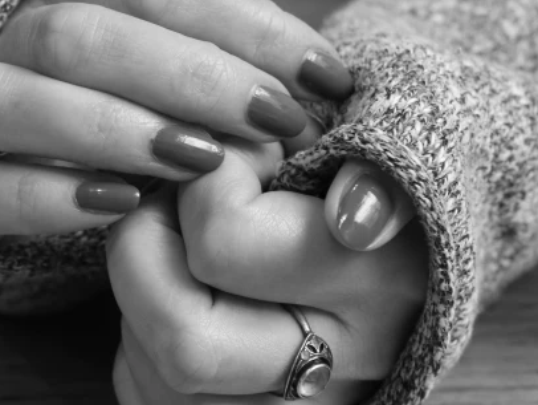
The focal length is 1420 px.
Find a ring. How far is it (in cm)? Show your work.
Pixel: (308, 363)
Edge pixels: (301, 308), (308, 397)
Size in the image = √((308 - 301)² + (397 - 308)²) = 89 px
Physical size ≈ 2.1 cm
Depth = focal length × physical size / size in the image = 1420 × 2.1 / 89 = 33.5 cm
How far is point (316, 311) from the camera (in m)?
0.348
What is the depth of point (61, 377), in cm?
38.3
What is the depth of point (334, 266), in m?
0.338
